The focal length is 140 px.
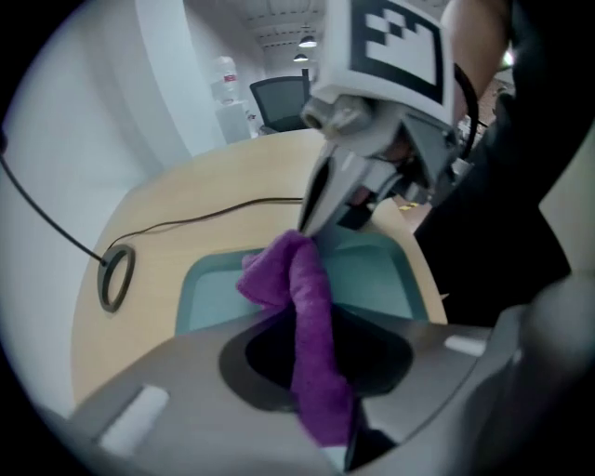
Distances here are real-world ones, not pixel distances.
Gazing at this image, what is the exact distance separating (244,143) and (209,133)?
734mm

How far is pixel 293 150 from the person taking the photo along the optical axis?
29.2 cm

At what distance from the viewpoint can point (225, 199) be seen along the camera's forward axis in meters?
0.219

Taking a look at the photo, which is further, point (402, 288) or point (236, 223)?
point (236, 223)

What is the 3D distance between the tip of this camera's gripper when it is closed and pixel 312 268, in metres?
0.027

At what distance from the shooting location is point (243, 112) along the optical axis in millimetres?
895

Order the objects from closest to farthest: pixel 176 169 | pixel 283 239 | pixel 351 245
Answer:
pixel 283 239 < pixel 351 245 < pixel 176 169

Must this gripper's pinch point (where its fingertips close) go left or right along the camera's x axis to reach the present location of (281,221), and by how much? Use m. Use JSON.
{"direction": "left", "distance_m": 0.033}

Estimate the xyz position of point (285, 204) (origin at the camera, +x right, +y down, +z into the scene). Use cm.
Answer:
(-2.1, -4.4, 19.6)

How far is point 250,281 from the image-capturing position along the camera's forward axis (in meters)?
0.114

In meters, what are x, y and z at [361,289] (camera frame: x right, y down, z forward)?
(0.057, 0.050, 0.120)

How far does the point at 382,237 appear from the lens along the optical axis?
13.7cm

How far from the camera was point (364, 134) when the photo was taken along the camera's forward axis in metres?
0.060

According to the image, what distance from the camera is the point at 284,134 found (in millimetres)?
360

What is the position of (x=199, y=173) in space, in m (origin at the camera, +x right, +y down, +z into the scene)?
(-0.256, -0.159, 0.292)

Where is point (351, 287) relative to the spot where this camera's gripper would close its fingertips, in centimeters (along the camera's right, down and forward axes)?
(4.0, -0.5, 1.2)

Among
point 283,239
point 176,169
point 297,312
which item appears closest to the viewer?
point 297,312

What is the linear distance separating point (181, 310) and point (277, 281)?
117 mm

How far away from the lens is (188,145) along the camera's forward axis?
21.07 inches

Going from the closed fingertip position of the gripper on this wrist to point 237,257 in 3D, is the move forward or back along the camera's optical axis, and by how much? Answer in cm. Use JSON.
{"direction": "forward", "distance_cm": 3.5}

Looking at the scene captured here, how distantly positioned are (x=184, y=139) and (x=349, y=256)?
894 mm

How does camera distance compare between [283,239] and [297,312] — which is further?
[283,239]

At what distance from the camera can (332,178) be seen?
0.085m

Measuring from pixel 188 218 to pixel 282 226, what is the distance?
0.176 m

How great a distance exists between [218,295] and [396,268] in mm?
186

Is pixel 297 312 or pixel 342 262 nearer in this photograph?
pixel 297 312

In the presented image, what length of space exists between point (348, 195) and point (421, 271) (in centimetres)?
12.6
